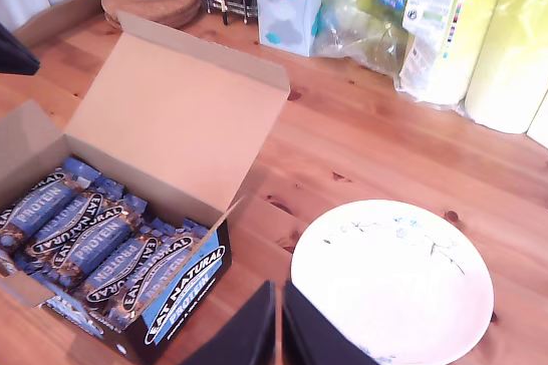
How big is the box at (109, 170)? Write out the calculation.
True size ≈ 30.2 cm
Opposite edges: (37, 304), (184, 33)
Size in the image = √((184 - 37)² + (304 - 33)²) = 308 px
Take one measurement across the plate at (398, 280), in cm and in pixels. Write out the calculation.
True size ≈ 19.2 cm
Opposite edges: (329, 210), (469, 350)
Size in the image = √((469 - 329)² + (350 - 210)²) = 198 px
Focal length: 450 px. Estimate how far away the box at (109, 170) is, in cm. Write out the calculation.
Depth = focal length · true size / size in the image = 450 · 30.2 / 308 = 44.1 cm
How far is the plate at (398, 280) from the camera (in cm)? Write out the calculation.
Depth = focal length · true size / size in the image = 450 · 19.2 / 198 = 43.6 cm
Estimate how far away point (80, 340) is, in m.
0.449
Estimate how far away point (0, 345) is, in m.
0.449
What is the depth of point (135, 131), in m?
0.488
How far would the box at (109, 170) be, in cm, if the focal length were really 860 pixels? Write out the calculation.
Depth = focal length · true size / size in the image = 860 · 30.2 / 308 = 84.3 cm
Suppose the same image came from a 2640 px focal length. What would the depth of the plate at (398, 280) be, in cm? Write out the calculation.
Depth = focal length · true size / size in the image = 2640 · 19.2 / 198 = 256.0 cm
